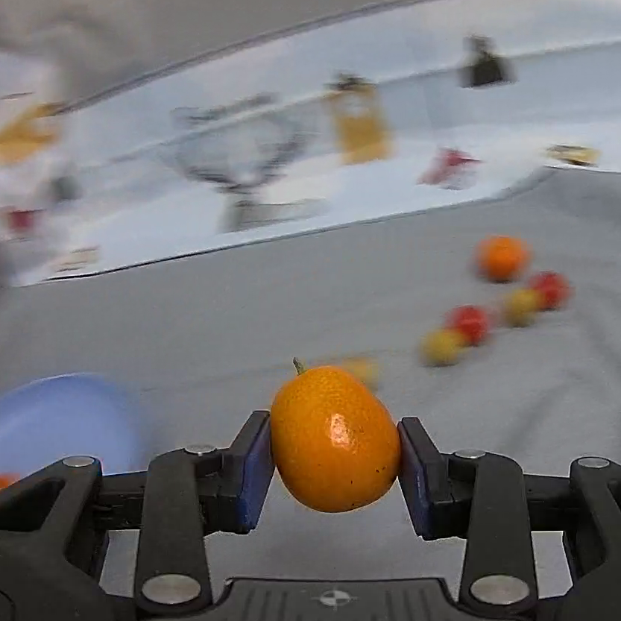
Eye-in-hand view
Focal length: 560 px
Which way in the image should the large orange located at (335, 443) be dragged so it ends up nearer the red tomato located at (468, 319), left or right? right
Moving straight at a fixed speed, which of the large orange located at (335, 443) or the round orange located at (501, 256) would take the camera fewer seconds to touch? the large orange
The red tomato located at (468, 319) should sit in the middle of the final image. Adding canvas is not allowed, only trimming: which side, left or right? left
